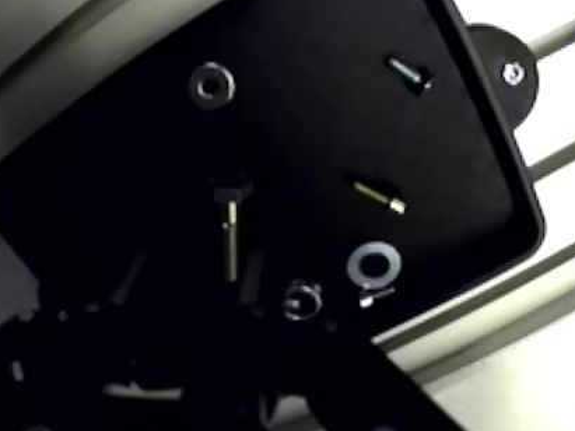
range to the point at 459,28 - 17 centimetres
the point at 542,273 distance from lens - 24 centimetres
further back: the point at 550,246 or the point at 462,42 - the point at 550,246
the point at 473,398 depth - 27 centimetres
the point at 353,205 depth from viewpoint - 22 centimetres
